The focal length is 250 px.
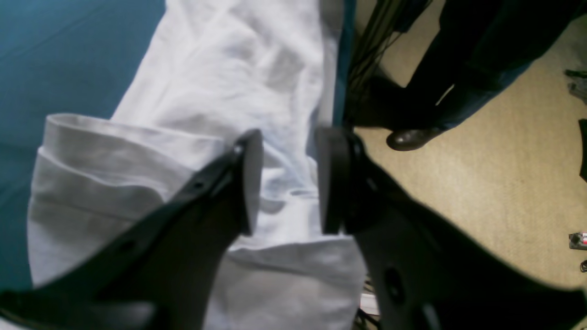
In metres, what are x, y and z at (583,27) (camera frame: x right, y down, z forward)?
(1.711, -0.840, 1.442)

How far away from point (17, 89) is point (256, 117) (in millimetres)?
212

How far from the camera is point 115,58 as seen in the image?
23.0cm

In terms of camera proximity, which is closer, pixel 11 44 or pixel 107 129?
pixel 107 129

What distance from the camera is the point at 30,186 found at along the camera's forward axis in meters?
0.188

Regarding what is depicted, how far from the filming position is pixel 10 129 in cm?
19.8

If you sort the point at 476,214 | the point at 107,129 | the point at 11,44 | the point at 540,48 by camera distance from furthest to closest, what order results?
the point at 476,214
the point at 540,48
the point at 11,44
the point at 107,129

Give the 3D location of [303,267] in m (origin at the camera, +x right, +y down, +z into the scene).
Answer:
(0.003, 0.070, 0.174)

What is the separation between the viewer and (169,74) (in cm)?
22.4

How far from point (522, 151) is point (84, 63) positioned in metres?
1.546

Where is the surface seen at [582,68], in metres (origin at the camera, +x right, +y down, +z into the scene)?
(1.586, -0.556, 1.349)

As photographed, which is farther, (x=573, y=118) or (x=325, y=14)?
(x=573, y=118)

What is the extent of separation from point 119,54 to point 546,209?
5.072 feet

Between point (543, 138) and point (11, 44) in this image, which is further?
point (543, 138)

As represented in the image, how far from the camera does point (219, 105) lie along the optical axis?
0.180 metres

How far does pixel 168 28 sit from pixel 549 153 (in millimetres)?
1609

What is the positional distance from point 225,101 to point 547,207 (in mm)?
1475

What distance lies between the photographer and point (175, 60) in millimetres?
228

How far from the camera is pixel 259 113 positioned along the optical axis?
0.191m

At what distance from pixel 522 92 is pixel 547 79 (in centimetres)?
20.5

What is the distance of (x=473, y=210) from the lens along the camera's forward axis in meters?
1.036

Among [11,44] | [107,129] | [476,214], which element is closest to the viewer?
[107,129]

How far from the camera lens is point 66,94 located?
0.214 m
